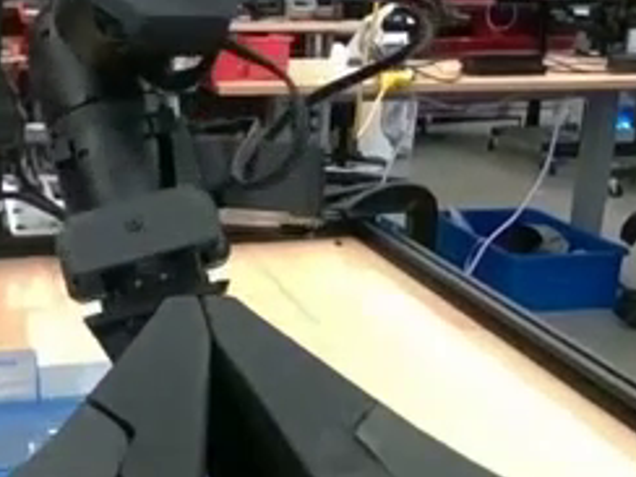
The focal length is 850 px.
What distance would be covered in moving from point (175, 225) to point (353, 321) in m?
0.353

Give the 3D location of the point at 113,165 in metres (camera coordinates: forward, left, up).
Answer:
(0.331, 0.082, 0.029)

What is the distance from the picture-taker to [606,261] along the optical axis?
9.255 feet

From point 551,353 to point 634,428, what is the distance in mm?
81

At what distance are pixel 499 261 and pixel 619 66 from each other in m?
0.956

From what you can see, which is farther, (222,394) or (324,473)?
(222,394)

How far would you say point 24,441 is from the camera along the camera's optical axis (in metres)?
0.448

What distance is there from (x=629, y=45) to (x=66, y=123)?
3.684 metres

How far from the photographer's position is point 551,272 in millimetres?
2748

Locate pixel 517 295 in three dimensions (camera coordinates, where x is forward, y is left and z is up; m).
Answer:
(2.720, -0.562, -0.164)

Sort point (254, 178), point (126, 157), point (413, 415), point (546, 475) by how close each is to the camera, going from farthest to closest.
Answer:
point (413, 415) > point (546, 475) > point (254, 178) > point (126, 157)

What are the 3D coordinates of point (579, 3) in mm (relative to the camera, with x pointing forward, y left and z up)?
(3631, -1006, 939)

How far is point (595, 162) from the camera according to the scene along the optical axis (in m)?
3.194

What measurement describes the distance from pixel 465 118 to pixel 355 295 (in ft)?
13.491

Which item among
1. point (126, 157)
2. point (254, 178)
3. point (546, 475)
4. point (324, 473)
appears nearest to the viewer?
point (324, 473)

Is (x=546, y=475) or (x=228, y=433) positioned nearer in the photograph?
(x=228, y=433)

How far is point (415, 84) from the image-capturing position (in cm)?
248.2

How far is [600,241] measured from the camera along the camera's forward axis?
113.53 inches

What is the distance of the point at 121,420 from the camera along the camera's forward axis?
0.070m

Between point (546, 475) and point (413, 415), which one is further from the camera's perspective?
point (413, 415)

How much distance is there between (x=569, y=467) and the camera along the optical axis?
1.589ft

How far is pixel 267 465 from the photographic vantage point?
2.92 inches

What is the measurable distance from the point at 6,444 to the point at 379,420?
420mm
